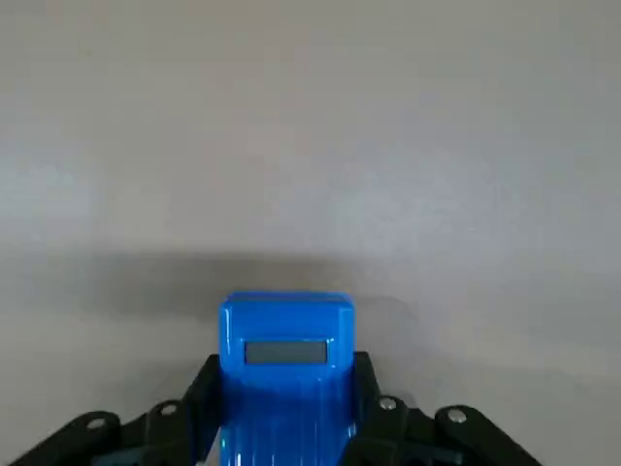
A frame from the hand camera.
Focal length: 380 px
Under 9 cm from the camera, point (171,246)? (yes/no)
No.
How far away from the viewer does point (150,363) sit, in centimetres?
Around 18.6 cm.
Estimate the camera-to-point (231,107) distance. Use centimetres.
Around 18.9 cm.
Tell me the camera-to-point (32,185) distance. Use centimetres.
Around 19.0 cm.
